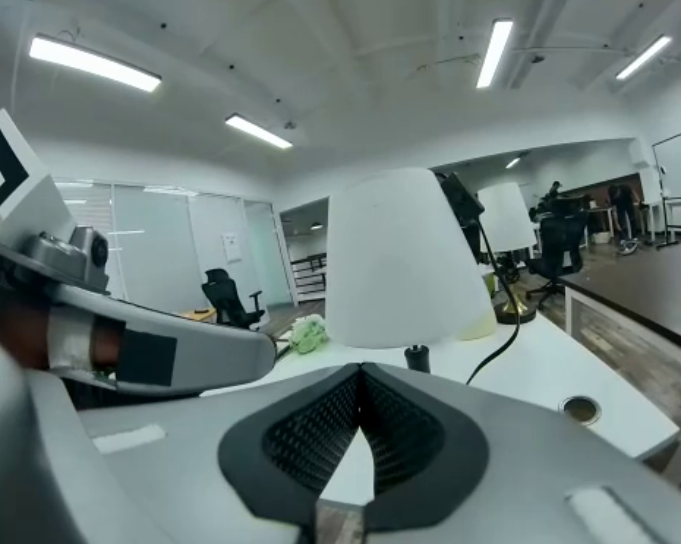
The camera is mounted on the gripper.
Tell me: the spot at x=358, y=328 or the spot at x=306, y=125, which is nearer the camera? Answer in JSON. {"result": "spot at x=358, y=328"}
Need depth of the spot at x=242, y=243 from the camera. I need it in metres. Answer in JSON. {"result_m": 3.66}
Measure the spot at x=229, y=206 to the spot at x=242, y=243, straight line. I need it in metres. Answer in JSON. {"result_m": 0.66}
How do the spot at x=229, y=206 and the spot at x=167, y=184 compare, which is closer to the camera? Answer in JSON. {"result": "spot at x=167, y=184"}
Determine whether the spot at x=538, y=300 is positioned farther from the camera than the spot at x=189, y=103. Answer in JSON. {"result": false}
